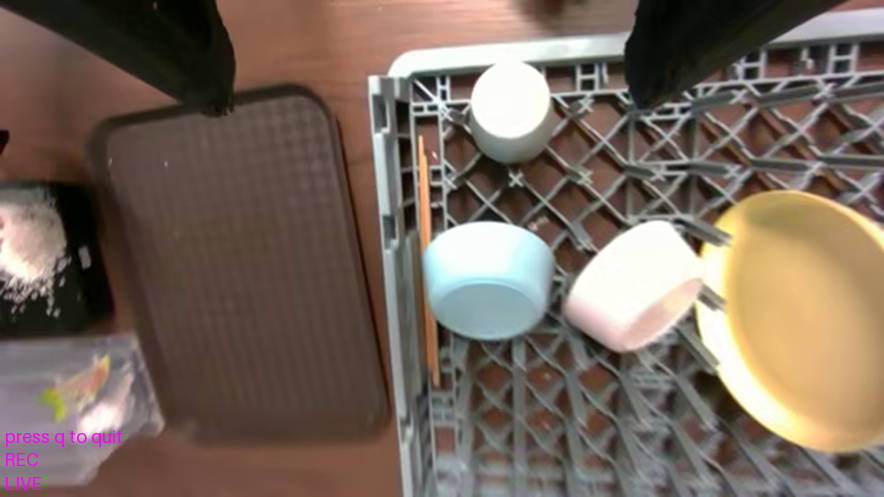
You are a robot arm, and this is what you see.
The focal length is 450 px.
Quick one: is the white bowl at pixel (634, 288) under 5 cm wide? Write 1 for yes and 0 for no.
0

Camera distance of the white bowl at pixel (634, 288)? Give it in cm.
About 33.7 cm.

